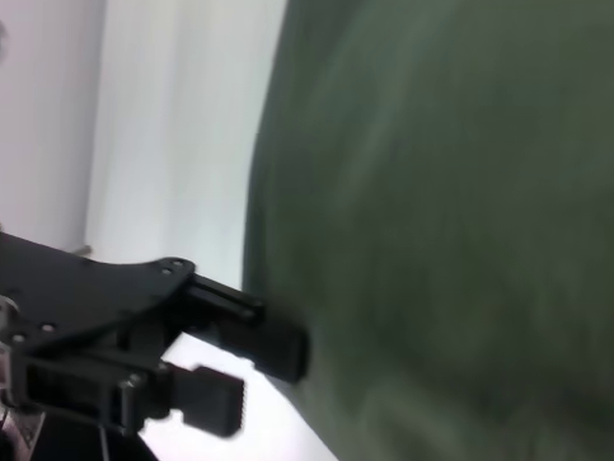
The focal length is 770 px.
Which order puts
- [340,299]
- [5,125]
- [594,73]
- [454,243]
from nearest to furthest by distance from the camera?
[594,73] → [454,243] → [340,299] → [5,125]

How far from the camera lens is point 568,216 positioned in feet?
0.742

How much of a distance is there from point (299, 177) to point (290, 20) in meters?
0.081

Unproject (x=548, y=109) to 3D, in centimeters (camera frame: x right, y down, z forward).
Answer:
(7.4, -3.7, 23.2)

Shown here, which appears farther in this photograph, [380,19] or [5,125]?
[5,125]

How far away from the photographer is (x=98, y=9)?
2.825 ft

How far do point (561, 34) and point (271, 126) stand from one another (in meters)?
0.174

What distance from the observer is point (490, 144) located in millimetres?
253

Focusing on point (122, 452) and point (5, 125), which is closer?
point (122, 452)

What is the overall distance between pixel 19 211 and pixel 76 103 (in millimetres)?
136

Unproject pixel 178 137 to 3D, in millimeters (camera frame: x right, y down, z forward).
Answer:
(-97, -70, 582)

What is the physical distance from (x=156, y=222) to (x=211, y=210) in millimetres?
110

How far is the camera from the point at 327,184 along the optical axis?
1.085ft

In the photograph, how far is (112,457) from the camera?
2.352 ft

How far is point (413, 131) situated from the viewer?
283mm

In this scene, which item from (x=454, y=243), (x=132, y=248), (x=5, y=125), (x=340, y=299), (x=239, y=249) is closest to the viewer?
(x=454, y=243)

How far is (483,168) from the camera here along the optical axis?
255 mm

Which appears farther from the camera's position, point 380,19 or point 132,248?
point 132,248

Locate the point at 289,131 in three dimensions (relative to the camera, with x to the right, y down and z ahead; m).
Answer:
(-0.008, -0.047, 0.361)

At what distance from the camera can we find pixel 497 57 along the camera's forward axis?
251mm

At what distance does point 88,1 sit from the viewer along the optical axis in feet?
2.805

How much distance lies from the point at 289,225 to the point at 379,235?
0.067m

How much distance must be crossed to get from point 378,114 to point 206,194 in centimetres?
24.4
